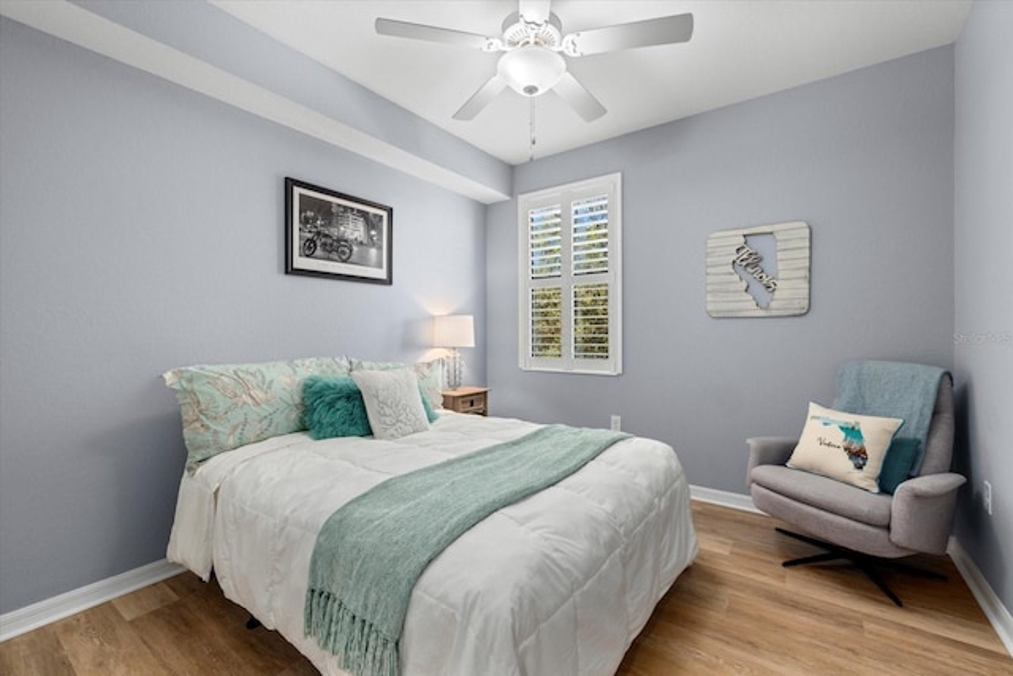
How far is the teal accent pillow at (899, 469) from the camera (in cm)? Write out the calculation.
Edge pixels: (908, 437), (889, 494)
Actual span ≈ 30.9 cm
Span in pixels = sqrt((908 - 889)^2 + (494 - 437)^2) = 60 px
Focal length ≈ 450 px
Distance from the camera = focal length * actual span / span in pixels = 450 * 30.9 / 60 = 231.8 cm
